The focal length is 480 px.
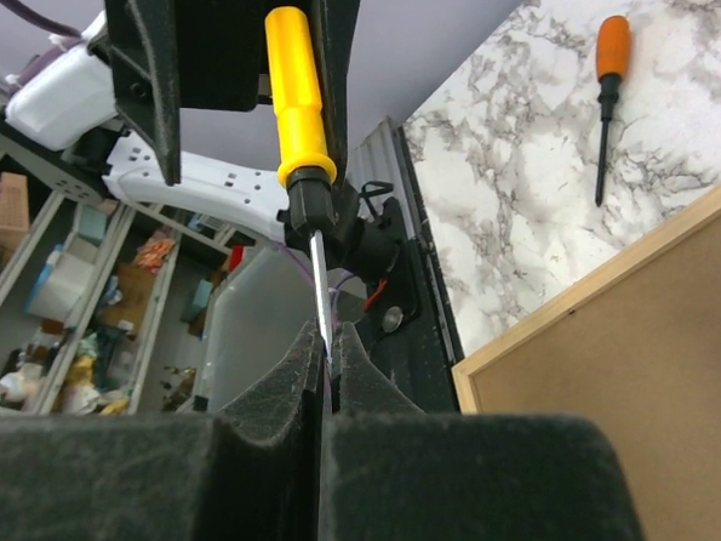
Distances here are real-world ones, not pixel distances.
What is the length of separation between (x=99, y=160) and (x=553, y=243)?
43.8cm

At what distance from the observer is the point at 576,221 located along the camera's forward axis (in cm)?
39.5

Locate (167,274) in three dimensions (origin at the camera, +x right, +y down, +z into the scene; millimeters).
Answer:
(-1037, 22, 2536)

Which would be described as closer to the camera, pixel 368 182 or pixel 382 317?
pixel 382 317

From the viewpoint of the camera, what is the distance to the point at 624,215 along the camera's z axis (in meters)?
0.362

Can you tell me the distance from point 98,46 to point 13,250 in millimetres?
2298

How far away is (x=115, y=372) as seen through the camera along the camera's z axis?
2.061 m

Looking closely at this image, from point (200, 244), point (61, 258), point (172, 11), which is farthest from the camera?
point (200, 244)

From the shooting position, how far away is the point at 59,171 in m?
0.458

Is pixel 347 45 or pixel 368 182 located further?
pixel 368 182

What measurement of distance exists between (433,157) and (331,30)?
45.4 centimetres

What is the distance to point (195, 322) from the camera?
8.610 feet

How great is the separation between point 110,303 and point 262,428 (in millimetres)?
2524

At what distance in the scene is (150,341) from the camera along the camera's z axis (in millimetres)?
2207

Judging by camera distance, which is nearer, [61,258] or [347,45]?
[347,45]

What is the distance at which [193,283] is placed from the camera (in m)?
2.795

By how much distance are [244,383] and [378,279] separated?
1.083 feet

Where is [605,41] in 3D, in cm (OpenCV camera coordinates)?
(21.8, -20.3, 41.9)

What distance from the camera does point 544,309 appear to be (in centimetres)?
35.7

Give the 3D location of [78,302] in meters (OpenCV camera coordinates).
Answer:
(-1.314, 0.149, 2.176)

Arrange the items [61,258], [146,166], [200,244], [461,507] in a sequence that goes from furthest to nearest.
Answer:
[200,244]
[61,258]
[146,166]
[461,507]

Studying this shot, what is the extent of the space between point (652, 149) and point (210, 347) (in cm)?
81.3

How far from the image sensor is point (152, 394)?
7.009 feet
